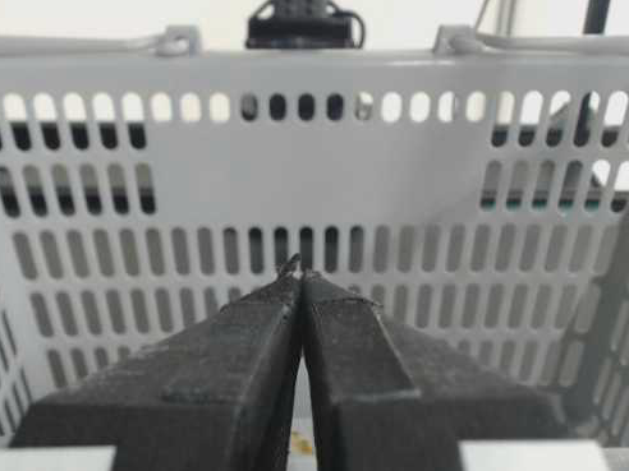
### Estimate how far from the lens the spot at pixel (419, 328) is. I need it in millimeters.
I'd say 548 millimeters.

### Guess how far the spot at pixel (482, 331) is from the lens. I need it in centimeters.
About 54.4 centimeters from the camera.

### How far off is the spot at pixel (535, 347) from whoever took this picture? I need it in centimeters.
It's roughly 55.6 centimeters from the lens.

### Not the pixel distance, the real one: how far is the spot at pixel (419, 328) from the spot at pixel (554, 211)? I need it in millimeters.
Around 118 millimeters, point to point.

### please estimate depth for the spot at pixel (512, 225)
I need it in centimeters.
I'd estimate 52.7 centimeters.

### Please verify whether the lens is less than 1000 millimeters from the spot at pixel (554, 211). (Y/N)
Y.

